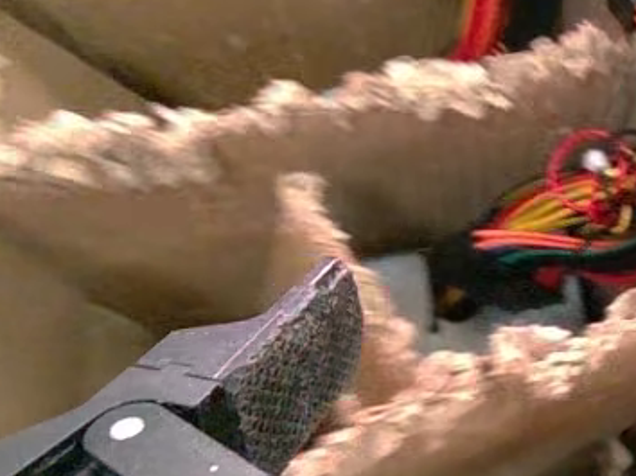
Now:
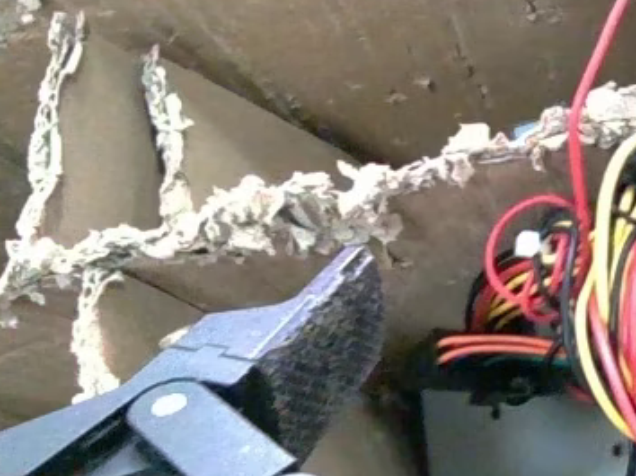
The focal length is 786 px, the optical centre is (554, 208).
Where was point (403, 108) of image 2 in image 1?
[212, 64]
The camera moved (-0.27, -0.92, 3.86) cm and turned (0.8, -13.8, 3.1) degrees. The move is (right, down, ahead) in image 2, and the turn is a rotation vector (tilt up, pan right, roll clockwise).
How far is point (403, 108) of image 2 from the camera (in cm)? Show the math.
Same point in image 1: (212, 64)
Lens distortion: small
Corrected for the turn = (212, 64) rotated by (-0.8, 13.8, -3.1) degrees = (414, 98)
Parallax in x = 414 - 403 = 11 px
Pixels from centre = 414 - 554 = -140 px
Depth = (focal length * move right - pixels from centre * move ahead) / parallax = (786 * (-0.27) - (-140) * 3.86) / 11 = (-212.22 - (-540.4)) / 11 = 328.18 / 11 = 29.8 cm
